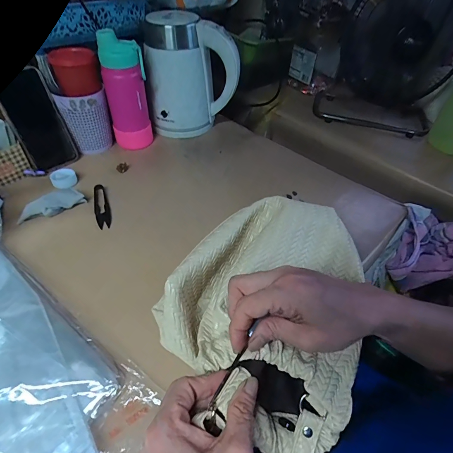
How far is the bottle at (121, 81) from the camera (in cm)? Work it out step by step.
Edge pixels: (112, 29), (132, 149)
Actual size: about 23.6 cm
Size in the image = sqrt((132 - 112)^2 + (149 - 29)^2) = 122 px
Focal length: about 300 px
Distance = focal length * actual size / size in the image = 300 * 23.6 / 122 = 58.0 cm
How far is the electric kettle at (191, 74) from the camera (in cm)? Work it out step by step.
Edge pixels: (188, 11), (188, 138)
Actual size: about 27.0 cm
Size in the image = 138 - 11 = 127 px
Distance = focal length * actual size / size in the image = 300 * 27.0 / 127 = 63.8 cm
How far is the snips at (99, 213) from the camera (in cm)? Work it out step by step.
Edge pixels: (96, 184), (102, 229)
Actual size: about 7.6 cm
Size in the image = sqrt((102 - 96)^2 + (229 - 184)^2) = 45 px
Distance = focal length * actual size / size in the image = 300 * 7.6 / 45 = 50.7 cm
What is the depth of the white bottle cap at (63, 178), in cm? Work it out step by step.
Edge pixels: (49, 178), (78, 178)
Actual size: about 5.1 cm
Size in the image = 78 - 49 = 29 px
Distance = focal length * actual size / size in the image = 300 * 5.1 / 29 = 52.8 cm
